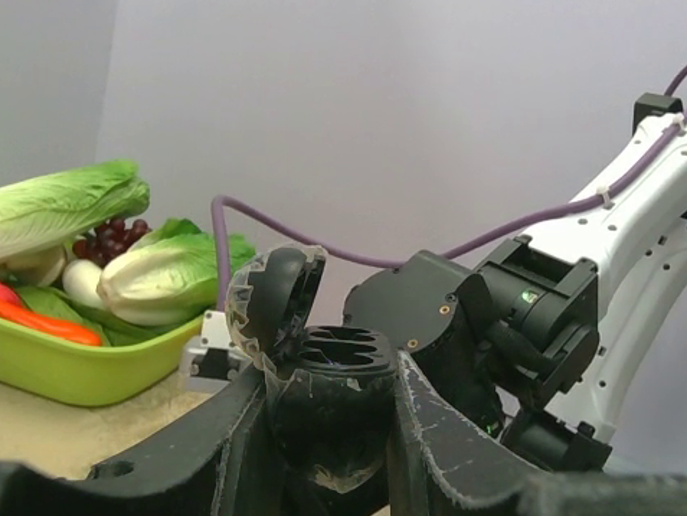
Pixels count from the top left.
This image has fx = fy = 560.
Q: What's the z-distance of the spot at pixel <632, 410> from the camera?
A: 73 centimetres
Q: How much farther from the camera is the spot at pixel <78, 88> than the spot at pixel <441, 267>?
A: 60 centimetres
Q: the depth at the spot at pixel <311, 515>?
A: 27 centimetres
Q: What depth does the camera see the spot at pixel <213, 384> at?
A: 28 centimetres
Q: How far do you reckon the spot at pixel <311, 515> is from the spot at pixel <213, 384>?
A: 8 centimetres
